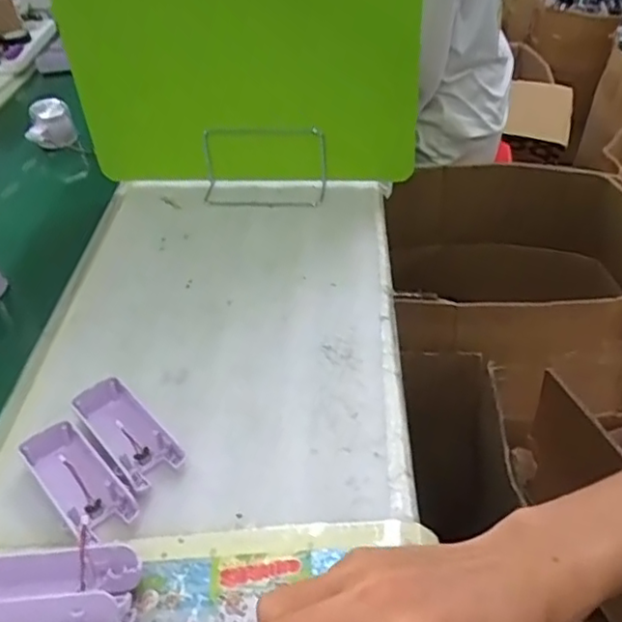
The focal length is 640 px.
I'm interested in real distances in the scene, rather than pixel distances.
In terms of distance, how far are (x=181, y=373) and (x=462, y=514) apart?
58.6 centimetres

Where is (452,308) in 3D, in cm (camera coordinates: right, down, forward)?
(18.6, -0.3, 83.6)

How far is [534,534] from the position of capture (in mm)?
289

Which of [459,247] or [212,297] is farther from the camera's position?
[459,247]

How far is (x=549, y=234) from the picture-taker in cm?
112.6

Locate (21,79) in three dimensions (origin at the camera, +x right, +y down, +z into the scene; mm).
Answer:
(-579, -463, 1276)

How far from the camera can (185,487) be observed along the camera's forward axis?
0.480 meters

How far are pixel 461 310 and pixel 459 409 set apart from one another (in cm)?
14.5

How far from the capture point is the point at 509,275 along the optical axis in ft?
4.007

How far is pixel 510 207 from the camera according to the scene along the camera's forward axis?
110.9 centimetres

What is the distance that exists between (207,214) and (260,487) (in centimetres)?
40.0

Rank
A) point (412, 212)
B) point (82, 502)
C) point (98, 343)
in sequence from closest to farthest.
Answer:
point (82, 502)
point (98, 343)
point (412, 212)

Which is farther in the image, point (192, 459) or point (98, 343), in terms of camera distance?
point (98, 343)

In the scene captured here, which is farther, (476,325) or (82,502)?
(476,325)

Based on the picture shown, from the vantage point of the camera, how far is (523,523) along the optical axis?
29.5 cm

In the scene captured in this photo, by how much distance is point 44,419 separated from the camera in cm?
52.7

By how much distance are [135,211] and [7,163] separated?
2.509 ft

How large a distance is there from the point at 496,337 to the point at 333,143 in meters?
0.466

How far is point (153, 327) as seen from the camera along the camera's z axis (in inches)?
24.04

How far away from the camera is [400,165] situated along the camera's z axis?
3.491 feet

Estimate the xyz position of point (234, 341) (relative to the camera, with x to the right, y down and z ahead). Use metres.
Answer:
(-0.071, 0.028, 0.586)

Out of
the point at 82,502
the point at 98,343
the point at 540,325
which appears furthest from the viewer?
the point at 540,325

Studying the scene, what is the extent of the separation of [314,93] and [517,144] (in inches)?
24.07
